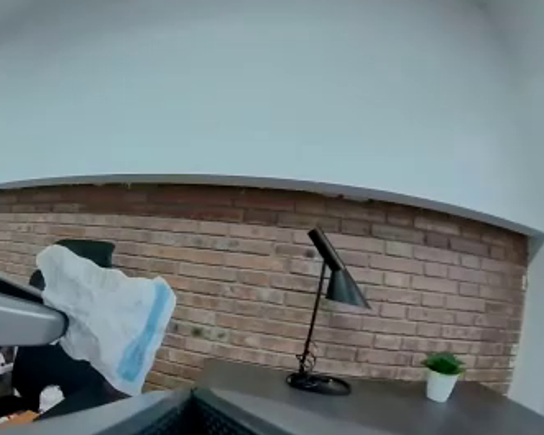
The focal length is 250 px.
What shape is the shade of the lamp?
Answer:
The shade is roughly cone-shaped.
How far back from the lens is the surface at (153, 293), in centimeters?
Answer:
17.3 cm
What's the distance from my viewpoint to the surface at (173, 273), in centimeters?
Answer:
91.9 cm
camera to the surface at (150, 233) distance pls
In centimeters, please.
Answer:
95.1 cm
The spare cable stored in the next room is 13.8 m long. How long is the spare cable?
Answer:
13.8 m
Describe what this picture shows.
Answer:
A robot arm's camera view shows a crumpled white and blue sheet on the left, with a lamp and a small potted plant on a dark surface in front of a brick wall.
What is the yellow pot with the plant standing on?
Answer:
The pot is white, not yellow; it's on a dark grey surface.
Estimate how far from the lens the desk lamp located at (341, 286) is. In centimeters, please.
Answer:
79.5 cm
